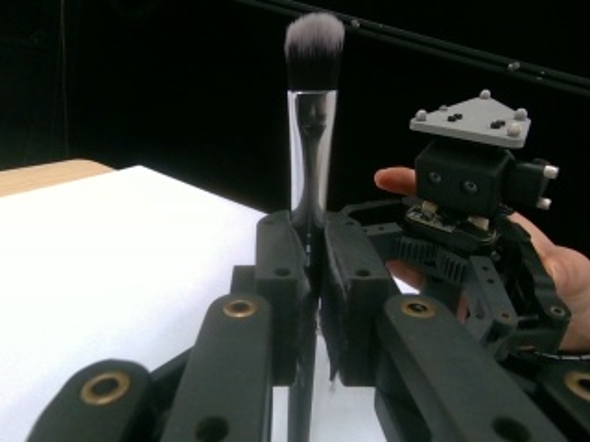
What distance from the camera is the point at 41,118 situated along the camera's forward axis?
49.66 inches

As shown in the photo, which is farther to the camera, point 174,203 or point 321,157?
point 174,203

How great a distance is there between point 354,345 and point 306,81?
0.179ft

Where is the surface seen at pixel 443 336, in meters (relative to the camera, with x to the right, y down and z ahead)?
(0.023, 0.018, 0.065)

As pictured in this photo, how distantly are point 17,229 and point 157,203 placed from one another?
0.558ft

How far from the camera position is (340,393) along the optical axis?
283mm

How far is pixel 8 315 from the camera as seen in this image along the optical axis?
0.248 metres

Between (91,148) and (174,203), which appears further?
(91,148)

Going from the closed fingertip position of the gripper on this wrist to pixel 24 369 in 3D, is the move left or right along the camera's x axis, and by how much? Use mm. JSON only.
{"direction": "left", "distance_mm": 156}

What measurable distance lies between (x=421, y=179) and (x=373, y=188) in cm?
91.6

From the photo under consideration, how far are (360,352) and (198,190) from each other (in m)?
0.526

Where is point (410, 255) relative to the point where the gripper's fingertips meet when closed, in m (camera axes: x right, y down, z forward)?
(0.063, 0.012, 0.118)

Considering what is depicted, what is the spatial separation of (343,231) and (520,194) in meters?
0.154

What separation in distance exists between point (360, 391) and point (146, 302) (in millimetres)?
174

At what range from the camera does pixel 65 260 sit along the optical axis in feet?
1.060

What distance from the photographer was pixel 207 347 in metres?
0.060

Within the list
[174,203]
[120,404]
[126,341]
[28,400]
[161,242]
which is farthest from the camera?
[174,203]

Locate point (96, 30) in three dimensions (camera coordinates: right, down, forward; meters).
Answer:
(-0.665, -0.640, 1.289)

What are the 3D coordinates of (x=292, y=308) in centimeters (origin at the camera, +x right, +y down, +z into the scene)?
(-0.1, 1.7, 7.9)

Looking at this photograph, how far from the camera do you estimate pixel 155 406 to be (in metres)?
0.057

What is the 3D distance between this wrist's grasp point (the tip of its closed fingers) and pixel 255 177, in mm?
1144

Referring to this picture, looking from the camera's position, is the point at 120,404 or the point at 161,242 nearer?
the point at 120,404

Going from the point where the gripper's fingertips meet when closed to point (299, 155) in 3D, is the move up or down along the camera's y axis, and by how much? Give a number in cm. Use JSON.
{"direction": "up", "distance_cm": 2.2}

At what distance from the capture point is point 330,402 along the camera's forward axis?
0.891 feet

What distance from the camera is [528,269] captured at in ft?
0.637

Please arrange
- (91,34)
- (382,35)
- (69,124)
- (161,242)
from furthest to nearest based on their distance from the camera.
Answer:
(69,124)
(91,34)
(382,35)
(161,242)

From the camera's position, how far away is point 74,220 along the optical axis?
0.390 metres
